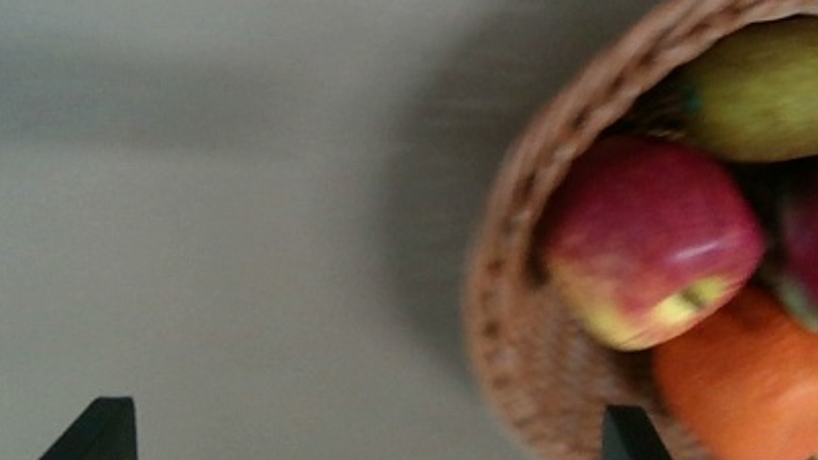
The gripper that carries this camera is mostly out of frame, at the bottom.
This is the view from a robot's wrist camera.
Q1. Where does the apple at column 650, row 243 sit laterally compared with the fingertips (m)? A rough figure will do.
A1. That's 0.08 meters right.

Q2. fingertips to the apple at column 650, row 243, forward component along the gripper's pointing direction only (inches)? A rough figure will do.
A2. 3 inches or so.

